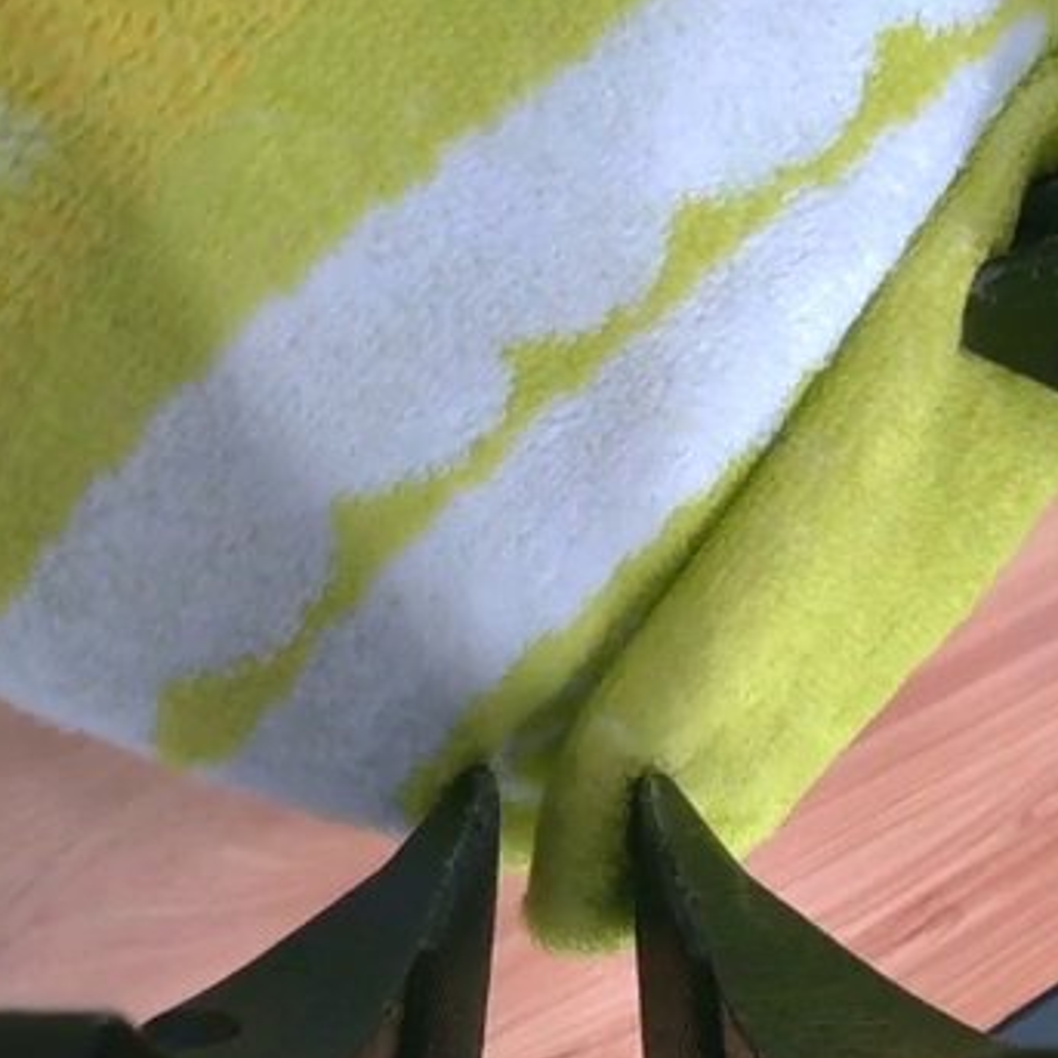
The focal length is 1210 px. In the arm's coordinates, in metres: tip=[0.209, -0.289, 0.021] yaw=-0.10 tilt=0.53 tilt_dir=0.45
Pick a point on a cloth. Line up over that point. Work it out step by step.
Cloth: pixel (343, 343)
Going straight down, the gripper lands at: (563, 803)
Error right in the image ≈ -0.024 m
Error up in the image ≈ 0.064 m
Image right, in the arm's axes = (cos(yaw), sin(yaw)) = (cos(-0.10), sin(-0.10)) = (0.995, -0.100)
Image up, in the arm's axes = (-sin(yaw), cos(yaw)) = (0.100, 0.995)
Move = error right × image right + error up × image up = -0.024 × (0.995, -0.100) + 0.064 × (0.100, 0.995) = (-0.017, 0.066) m
New position = tip + move = (0.209, -0.289) + (-0.017, 0.066) = (0.192, -0.223) m
Distance to move = √((-0.017)² + 0.066²) = 0.068 m
Already lined up (within 0.02 m)? 0.068 ≥ 0.02, so no
